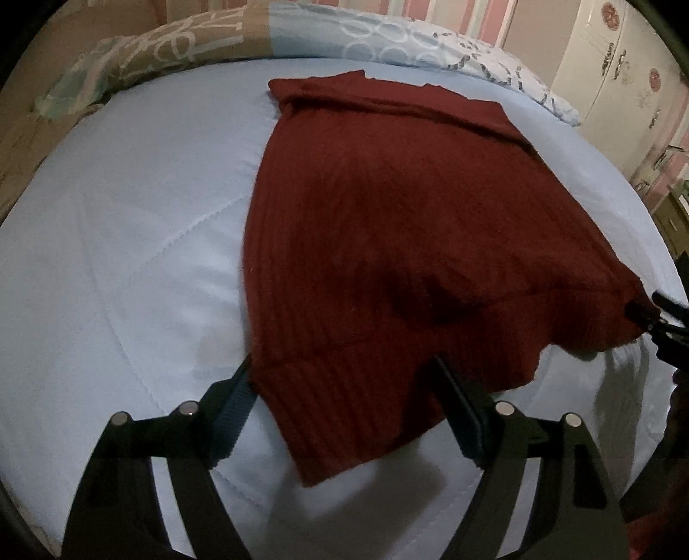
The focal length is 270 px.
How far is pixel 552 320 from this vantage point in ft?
0.482

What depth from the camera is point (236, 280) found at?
152mm

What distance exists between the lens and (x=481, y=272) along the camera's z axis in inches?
5.97

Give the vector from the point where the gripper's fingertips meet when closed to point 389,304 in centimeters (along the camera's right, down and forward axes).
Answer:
(2.3, -2.4, 0.8)

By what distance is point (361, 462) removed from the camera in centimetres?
10.0

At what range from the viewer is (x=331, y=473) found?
93 millimetres

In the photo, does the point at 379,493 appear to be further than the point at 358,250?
No

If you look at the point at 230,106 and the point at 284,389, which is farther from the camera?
the point at 230,106

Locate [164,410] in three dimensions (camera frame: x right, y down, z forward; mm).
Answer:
(-97, 68, 106)

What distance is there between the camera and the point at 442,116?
310 millimetres

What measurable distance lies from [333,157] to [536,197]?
0.235 meters

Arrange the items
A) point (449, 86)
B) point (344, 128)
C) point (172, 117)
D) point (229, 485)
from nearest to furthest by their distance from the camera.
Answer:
1. point (229, 485)
2. point (344, 128)
3. point (172, 117)
4. point (449, 86)

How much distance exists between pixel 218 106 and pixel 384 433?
0.435 m

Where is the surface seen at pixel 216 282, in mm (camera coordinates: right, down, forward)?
(-79, 0, 149)

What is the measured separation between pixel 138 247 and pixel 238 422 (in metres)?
0.160

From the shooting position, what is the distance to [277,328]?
12.0 cm

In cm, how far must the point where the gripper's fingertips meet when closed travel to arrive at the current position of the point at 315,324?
2.1

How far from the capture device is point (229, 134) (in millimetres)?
249

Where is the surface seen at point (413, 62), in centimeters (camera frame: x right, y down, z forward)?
(19.5, -63.1, 54.5)

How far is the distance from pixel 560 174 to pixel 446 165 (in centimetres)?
30.5

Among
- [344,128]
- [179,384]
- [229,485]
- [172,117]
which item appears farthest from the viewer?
[172,117]

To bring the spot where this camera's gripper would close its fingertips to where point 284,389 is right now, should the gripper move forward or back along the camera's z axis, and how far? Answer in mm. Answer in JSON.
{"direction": "back", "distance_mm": 25}

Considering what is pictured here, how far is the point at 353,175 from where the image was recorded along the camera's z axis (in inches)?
7.80

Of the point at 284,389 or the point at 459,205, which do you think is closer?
the point at 284,389

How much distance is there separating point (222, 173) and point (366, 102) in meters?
0.217

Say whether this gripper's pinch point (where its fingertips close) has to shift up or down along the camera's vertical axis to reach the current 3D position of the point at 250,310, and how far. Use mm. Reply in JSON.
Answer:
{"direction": "up", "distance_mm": 21}

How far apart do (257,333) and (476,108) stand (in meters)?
0.501
